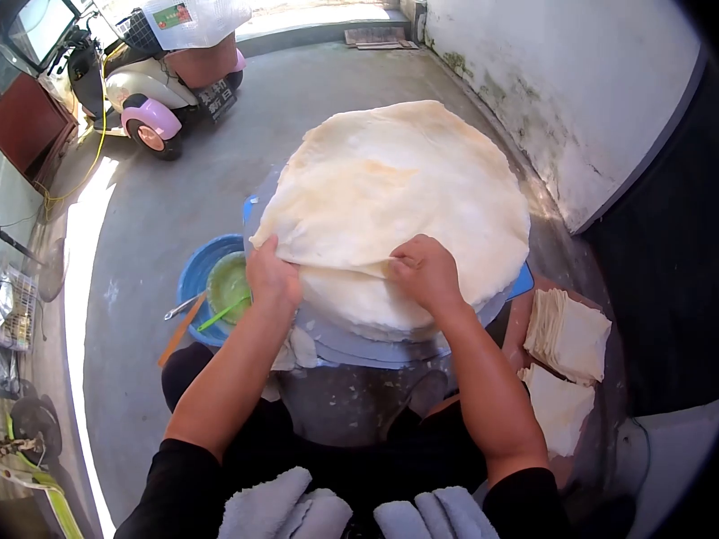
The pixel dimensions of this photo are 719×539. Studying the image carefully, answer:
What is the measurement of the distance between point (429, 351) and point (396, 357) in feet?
0.202

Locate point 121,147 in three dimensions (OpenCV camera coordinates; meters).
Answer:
(-1.423, -0.724, 1.074)

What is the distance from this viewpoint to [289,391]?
71.9 cm

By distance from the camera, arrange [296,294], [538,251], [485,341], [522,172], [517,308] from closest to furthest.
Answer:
1. [485,341]
2. [296,294]
3. [517,308]
4. [538,251]
5. [522,172]

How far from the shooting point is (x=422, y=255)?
14.81 inches

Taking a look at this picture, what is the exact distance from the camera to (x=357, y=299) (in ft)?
1.484

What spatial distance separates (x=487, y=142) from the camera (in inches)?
20.62

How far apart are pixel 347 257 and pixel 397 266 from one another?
0.087m

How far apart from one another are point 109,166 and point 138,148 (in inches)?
12.19

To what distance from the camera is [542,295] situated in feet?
2.109

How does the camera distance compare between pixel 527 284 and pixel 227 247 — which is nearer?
pixel 527 284

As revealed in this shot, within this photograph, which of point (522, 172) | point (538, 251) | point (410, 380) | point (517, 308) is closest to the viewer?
point (517, 308)

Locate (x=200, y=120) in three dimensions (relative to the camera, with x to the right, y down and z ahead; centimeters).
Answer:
(-78.6, -74.3, 106.6)

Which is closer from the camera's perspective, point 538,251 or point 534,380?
point 534,380

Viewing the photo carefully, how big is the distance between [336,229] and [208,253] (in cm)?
55.2

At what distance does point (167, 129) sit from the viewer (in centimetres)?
88.5

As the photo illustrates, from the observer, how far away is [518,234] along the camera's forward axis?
17.81 inches

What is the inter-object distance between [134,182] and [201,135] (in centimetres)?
45.9

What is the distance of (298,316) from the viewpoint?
1.664ft

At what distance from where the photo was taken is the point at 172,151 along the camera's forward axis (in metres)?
1.007

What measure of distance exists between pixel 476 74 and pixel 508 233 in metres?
1.412

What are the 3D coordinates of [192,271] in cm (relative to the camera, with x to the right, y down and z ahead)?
(-52.6, 1.3, 76.3)

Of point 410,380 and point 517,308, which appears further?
point 410,380
